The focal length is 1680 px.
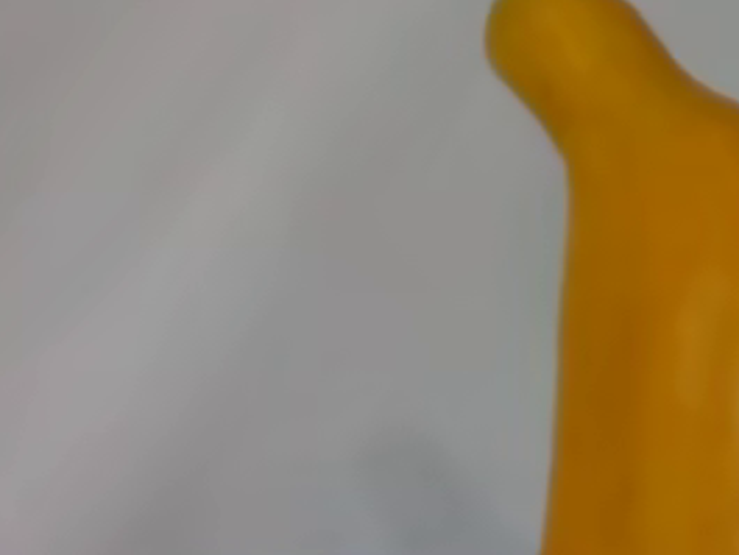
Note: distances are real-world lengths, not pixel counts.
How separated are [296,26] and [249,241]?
0.192ft

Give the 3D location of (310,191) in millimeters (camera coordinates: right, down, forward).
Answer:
(-12, -17, 343)

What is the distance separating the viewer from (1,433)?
1.082ft

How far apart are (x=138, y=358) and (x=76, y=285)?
1.01 inches

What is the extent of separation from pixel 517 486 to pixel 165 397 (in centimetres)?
7.4

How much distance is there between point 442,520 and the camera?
288 mm

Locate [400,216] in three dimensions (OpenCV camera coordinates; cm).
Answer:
(0.6, -1.2, 33.2)

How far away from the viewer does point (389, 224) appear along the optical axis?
0.332 m

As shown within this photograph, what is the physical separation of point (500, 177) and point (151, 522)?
9.4 centimetres

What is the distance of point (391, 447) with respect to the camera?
0.300 m

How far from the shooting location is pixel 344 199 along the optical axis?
33.9 cm

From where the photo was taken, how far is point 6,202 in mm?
368

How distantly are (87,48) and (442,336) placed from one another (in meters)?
0.126

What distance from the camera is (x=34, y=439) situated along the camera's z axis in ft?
1.072

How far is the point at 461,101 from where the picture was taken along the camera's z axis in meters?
0.345

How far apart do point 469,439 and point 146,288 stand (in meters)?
0.080

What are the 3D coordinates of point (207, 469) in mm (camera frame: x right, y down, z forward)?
(-29, 35, 310)

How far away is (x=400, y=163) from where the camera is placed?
0.340 metres
